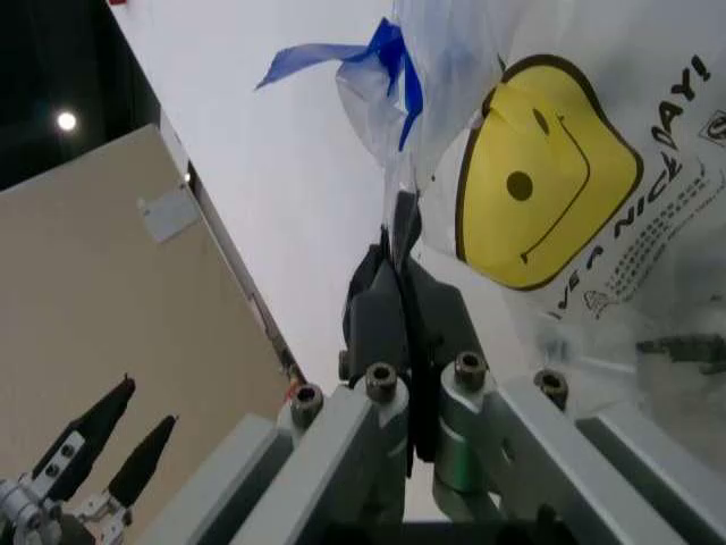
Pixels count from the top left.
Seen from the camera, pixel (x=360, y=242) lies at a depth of 641 mm.
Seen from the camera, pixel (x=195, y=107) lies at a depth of 854 mm.
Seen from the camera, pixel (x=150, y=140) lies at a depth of 2289 mm.
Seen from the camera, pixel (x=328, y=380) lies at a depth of 897 mm.
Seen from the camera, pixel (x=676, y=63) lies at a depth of 275 mm.
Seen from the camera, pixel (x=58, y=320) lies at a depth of 1773 mm.
